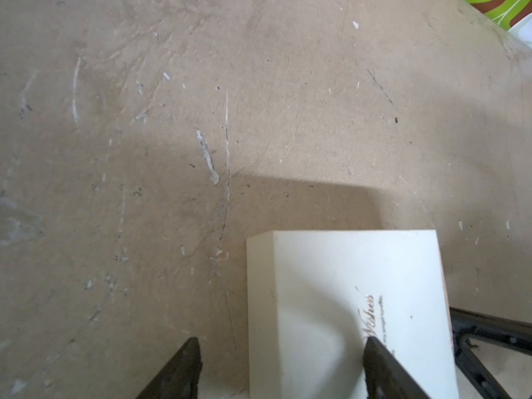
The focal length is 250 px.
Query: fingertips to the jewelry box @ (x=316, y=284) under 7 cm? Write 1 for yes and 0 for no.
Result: 1
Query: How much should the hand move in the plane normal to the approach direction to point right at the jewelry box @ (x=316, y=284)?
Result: right by 1.2 cm, up by 2.5 cm
